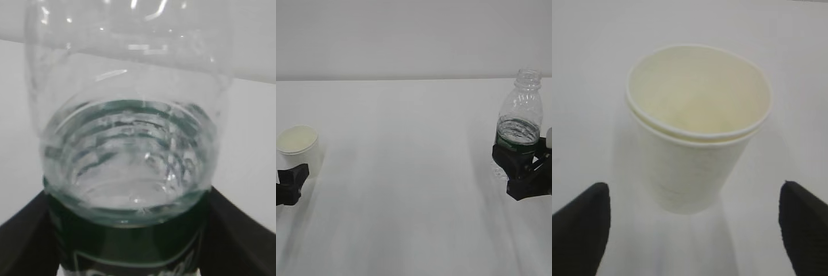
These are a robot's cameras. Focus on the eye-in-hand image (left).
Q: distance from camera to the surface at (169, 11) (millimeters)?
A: 438
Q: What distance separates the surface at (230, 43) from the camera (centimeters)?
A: 45.1
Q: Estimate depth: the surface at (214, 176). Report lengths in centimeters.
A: 29.7
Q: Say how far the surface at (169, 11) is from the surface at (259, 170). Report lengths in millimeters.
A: 279
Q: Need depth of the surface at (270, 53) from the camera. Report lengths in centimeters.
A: 44.2
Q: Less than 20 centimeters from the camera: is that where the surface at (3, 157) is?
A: No
